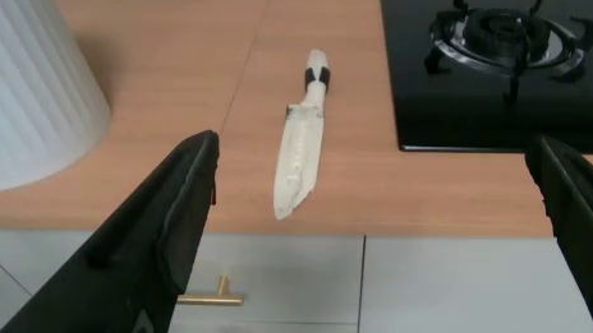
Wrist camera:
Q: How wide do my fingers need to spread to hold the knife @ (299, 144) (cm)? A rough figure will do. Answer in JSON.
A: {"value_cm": 4}
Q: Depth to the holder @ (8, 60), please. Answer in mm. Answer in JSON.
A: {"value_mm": 338}
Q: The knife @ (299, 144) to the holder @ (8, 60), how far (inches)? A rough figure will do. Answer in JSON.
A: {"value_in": 10}
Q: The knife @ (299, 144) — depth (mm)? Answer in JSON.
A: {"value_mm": 414}
